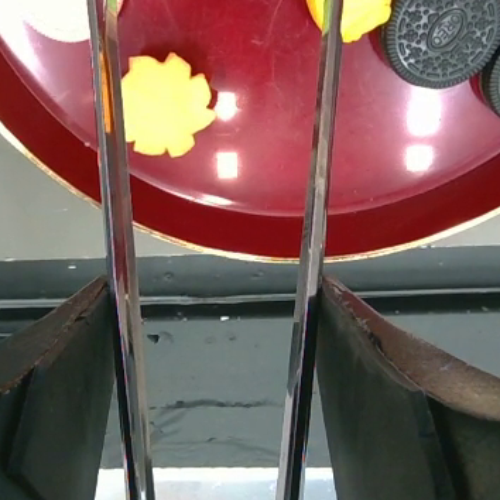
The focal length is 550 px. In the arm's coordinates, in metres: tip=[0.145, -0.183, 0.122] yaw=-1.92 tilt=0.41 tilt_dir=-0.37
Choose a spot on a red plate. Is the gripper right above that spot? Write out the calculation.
Red plate: at (290, 180)
Spot straight below the gripper: (214, 148)
Gap right in the picture ≈ 0.034 m
Gap up in the picture ≈ -0.015 m
Picture right, in the arm's axes = (cos(yaw), sin(yaw)) = (cos(-1.92), sin(-1.92)) = (-0.342, -0.940)
Picture up, in the arm's axes = (-sin(yaw), cos(yaw)) = (0.940, -0.342)
Move = gap right × picture right + gap up × picture up = 0.034 × (-0.342, -0.940) + (-0.015) × (0.940, -0.342) = (-0.026, -0.027) m
Target = tip + move = (0.145, -0.183) + (-0.026, -0.027) = (0.119, -0.210) m
Length of the move = √((-0.026)² + (-0.027)²) = 0.037 m
Lined up (within 0.02 m)? 0.037 ≥ 0.02, so no
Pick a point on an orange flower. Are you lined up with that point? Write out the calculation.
Orange flower: at (163, 100)
Spot straight below the gripper: (214, 148)
Gap right in the picture ≈ -0.020 m
Gap up in the picture ≈ 0.027 m
Picture right, in the arm's axes = (cos(yaw), sin(yaw)) = (cos(-1.92), sin(-1.92)) = (-0.342, -0.940)
Picture up, in the arm's axes = (-sin(yaw), cos(yaw)) = (0.940, -0.342)
Move = gap right × picture right + gap up × picture up = -0.020 × (-0.342, -0.940) + 0.027 × (0.940, -0.342) = (0.032, 0.010) m
Target = tip + move = (0.145, -0.183) + (0.032, 0.010) = (0.177, -0.173) m
Length of the move = √(0.032² + 0.010²) = 0.034 m
Lined up (within 0.02 m)? 0.034 ≥ 0.02, so no
